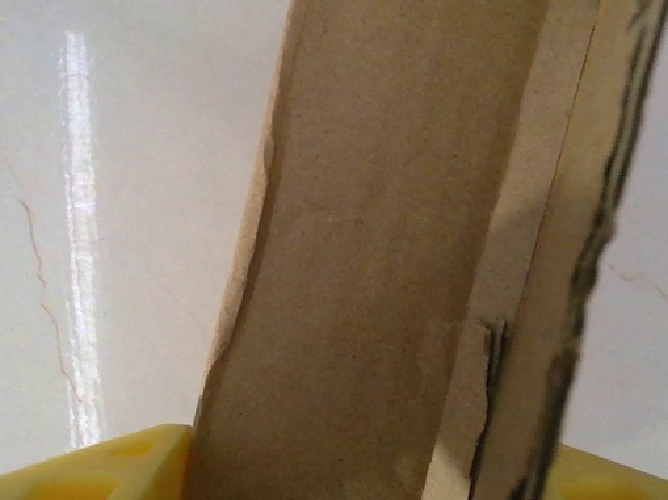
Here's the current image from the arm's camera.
How far into the scene is pixel (185, 46), counting from the camera? Roughly is fine. Reply in plain English.
Looks like 24 cm.
What's the depth to pixel (662, 122)? Roughly is fine. Reply in plain English.
I'd estimate 25 cm.
Give me the difference in range between pixel (205, 145) and pixel (513, 155), the first being farther. Roughly is fine. Reply in plain English.
15 cm.
Can you tell how far pixel (417, 201) is from the camera? Roughly is fine. Reply in plain English.
Roughly 9 cm.
Estimate the real-world distance between pixel (477, 124) and pixel (662, 122). Roughly is fine. Reply in plain English.
roughly 22 cm
I'm trying to tell which is farther from the camera, pixel (193, 293) or pixel (477, 124). Reply in plain English.
Pixel (193, 293), I'd say.
